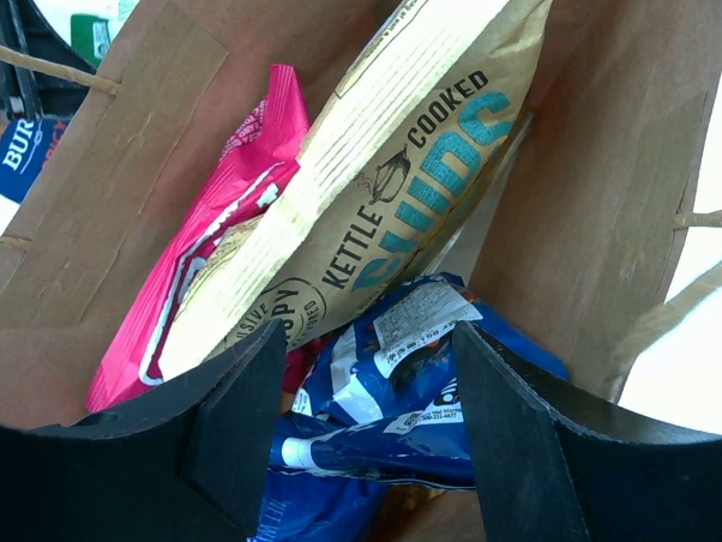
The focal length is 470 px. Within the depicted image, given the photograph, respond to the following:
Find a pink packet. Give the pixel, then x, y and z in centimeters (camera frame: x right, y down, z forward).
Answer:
(238, 208), at (-5.8, -3.0, 22.5)

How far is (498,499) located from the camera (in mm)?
97

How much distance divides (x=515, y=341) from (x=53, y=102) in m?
0.383

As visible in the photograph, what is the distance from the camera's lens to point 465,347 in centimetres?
12.9

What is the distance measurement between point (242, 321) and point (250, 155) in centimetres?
9.7

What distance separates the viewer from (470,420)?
0.124 metres

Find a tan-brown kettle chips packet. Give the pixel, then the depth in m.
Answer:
(386,184), 0.180 m

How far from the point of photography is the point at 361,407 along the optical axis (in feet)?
0.686

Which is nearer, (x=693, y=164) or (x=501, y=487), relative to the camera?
(x=501, y=487)

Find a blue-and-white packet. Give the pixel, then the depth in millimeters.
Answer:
(386, 399), 201 millimeters

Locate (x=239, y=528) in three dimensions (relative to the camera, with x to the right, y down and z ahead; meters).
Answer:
(-0.025, 0.054, 0.098)

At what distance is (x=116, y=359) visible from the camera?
0.726 ft

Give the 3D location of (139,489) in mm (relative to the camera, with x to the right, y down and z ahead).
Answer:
(-27, 27, 58)

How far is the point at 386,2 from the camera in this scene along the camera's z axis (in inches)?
10.38

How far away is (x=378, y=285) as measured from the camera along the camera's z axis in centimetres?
22.9

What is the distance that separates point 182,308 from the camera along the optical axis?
0.183 metres

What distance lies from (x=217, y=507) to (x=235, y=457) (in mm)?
12

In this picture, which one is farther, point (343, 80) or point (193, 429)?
point (343, 80)

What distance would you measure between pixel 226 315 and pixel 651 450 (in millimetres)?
150

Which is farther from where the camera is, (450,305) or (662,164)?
(450,305)
